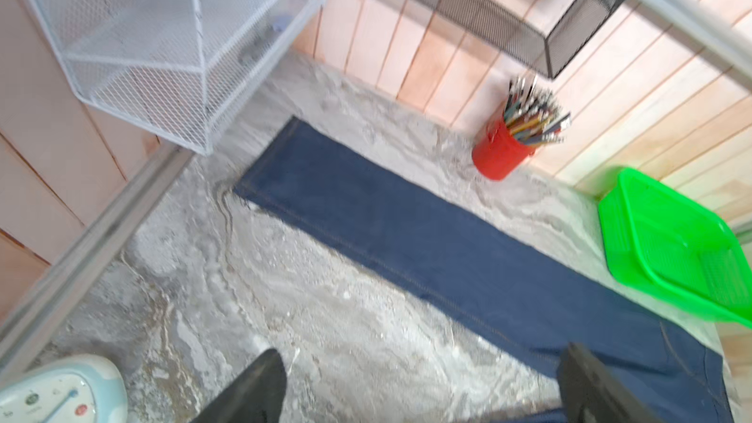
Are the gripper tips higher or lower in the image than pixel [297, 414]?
higher
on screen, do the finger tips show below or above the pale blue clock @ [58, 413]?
above
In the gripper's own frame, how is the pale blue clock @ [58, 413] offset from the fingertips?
left 0.315 m; down 0.206 m; forward 0.105 m
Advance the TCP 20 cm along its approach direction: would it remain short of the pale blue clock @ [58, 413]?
no
